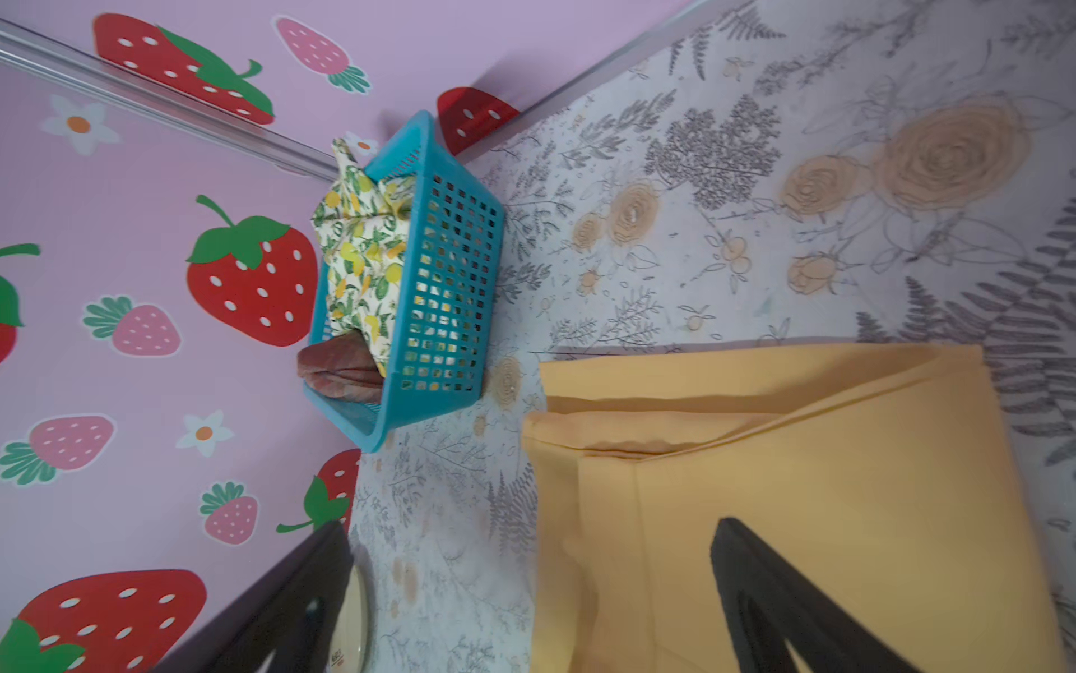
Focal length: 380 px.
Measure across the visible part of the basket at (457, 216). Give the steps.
Actual span ≈ 23.1 cm
Edges: (374, 451), (456, 161)
Apparent span = √((456 − 374)² + (451 − 161)²) = 301 px
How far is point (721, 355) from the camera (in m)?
0.191
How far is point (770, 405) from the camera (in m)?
0.174
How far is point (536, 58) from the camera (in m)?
0.345
